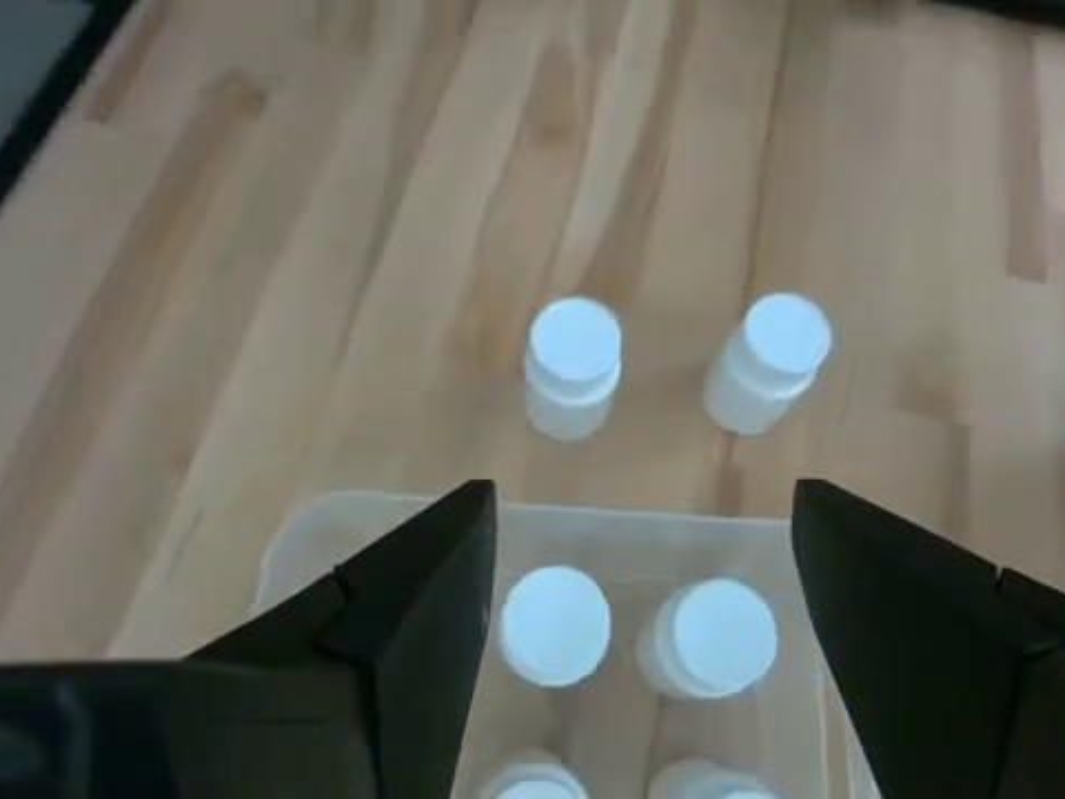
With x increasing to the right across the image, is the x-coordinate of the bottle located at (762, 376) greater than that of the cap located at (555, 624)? yes
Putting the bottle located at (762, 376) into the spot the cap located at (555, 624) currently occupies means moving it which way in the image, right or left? left
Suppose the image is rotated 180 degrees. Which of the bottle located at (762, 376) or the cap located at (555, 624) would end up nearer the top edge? the cap
